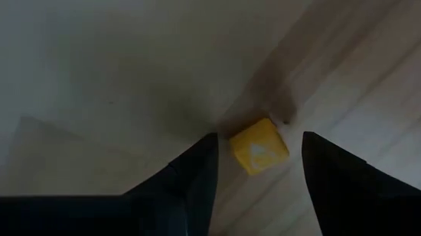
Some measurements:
Input: Estimate the small yellow candy located at (257, 146)'s real width, not how big it looks in the image.
Output: Probably around 2.2 cm.
Input: Give me the range from the camera to the small yellow candy located at (257, 146).
Output: About 10.5 cm.
